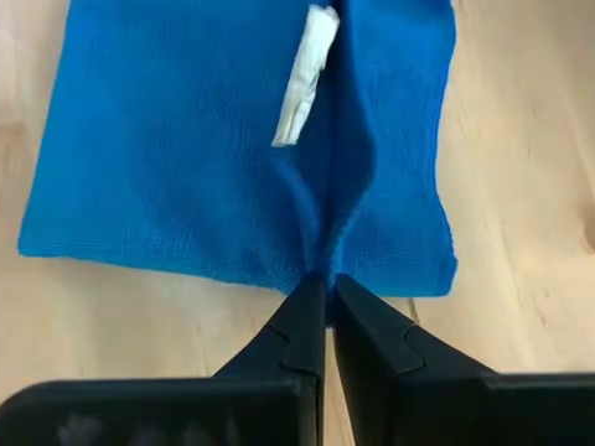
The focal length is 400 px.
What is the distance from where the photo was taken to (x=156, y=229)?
141 millimetres

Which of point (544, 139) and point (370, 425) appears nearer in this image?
point (370, 425)

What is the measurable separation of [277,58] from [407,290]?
0.327 ft

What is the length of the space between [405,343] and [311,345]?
16 millimetres

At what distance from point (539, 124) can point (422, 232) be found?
0.078 meters

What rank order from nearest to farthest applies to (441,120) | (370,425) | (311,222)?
(370,425) → (311,222) → (441,120)

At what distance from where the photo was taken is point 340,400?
0.491ft

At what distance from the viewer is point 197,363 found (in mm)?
149

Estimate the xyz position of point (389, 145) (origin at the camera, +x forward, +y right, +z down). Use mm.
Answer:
(151, 35, -29)

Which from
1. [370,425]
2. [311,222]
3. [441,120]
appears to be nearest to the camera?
[370,425]

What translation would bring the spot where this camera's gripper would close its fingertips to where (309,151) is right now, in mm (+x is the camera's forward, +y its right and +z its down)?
(39, -6, -44)

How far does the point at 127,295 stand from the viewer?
0.150 metres

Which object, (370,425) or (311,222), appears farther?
(311,222)

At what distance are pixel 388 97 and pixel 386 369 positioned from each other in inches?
4.63

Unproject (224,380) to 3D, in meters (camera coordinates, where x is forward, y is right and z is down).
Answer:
(0.036, -0.007, 0.014)

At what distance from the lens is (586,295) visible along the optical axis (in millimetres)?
161

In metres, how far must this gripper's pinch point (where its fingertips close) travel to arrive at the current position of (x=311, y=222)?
0.035

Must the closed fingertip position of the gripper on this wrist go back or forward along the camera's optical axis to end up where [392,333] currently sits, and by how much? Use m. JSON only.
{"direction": "back", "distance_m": 0.037}

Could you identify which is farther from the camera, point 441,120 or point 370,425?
point 441,120

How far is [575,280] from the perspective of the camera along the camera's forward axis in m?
0.162

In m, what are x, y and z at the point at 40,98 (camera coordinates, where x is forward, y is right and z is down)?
(0.159, -0.102, -0.050)

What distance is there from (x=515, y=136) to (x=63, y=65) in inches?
7.20

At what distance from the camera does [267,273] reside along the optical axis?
140 mm

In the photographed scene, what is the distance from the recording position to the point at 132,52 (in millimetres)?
155

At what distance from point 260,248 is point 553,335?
0.395ft

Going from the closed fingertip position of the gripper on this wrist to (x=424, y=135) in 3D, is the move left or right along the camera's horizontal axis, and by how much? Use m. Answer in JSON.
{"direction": "right", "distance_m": 0.038}

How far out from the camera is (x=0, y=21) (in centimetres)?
16.3
